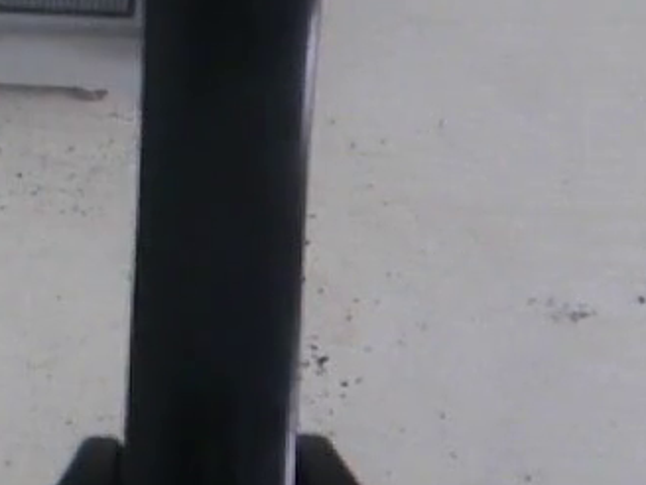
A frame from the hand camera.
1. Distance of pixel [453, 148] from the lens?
6.7 inches.
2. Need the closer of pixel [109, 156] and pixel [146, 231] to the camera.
Pixel [146, 231].
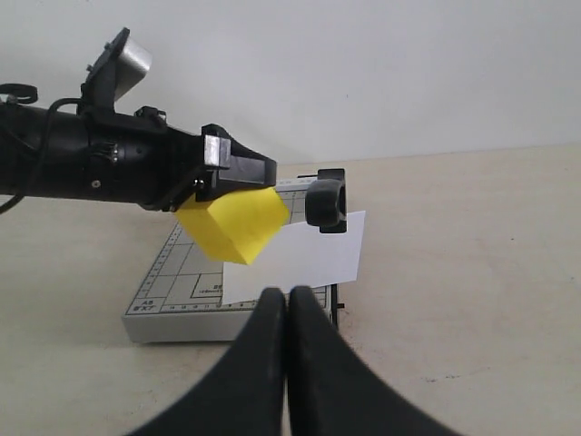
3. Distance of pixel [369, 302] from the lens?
16.3 inches.
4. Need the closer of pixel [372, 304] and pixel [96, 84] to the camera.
Pixel [96, 84].
